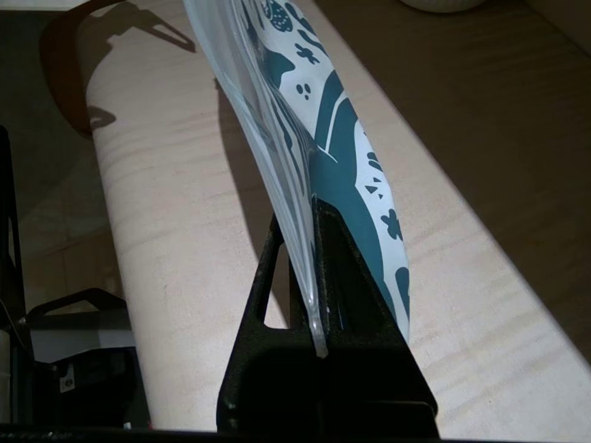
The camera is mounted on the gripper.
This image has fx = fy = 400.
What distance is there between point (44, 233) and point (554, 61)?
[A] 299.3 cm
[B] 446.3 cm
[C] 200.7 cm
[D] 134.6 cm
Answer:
[D] 134.6 cm
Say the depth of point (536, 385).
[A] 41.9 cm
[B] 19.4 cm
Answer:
[B] 19.4 cm
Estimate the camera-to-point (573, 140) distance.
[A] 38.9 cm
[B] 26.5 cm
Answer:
[B] 26.5 cm
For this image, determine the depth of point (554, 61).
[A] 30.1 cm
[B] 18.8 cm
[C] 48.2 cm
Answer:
[A] 30.1 cm
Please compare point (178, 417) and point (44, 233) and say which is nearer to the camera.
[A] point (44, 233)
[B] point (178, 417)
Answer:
[B] point (178, 417)
